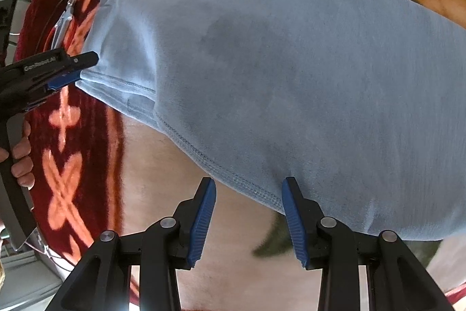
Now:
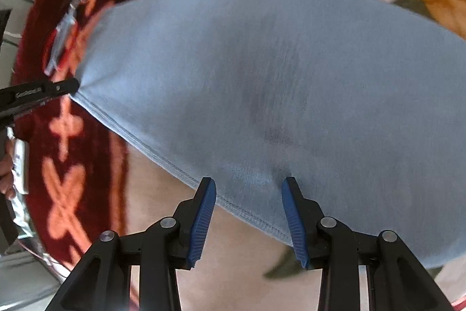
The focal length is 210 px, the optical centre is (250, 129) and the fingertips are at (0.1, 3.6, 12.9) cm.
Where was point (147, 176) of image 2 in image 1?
[143, 158]
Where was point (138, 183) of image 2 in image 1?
[133, 165]
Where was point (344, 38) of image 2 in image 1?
[334, 18]
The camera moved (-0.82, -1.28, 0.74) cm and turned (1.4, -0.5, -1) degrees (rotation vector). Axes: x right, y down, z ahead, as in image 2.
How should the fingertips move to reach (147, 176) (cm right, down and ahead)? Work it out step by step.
Match in image 1: (143, 158)
Lens distortion: too large to triangulate
Depth by eye ≈ 16.6 cm
Right of the camera ≈ -9.0 cm
Down from the camera ≈ 4.2 cm
From the fingertips = (right, down, depth) − fingertips = (-9.0, 4.2, 16.6) − (0.1, 3.6, 12.9) = (-9.1, 0.6, 3.7) cm
Between the fingers? no
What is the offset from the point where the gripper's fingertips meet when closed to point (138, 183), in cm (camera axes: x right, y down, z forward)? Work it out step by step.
Match in image 1: (133, 165)
Lens distortion: too large to triangulate
Depth by eye ≈ 16.8 cm
Right of the camera ≈ -10.3 cm
Down from the camera ≈ 4.9 cm
From the fingertips = (right, down, depth) − fingertips = (-10.3, 4.9, 16.8) − (0.1, 3.6, 12.9) = (-10.4, 1.3, 3.9) cm
Between the fingers? no
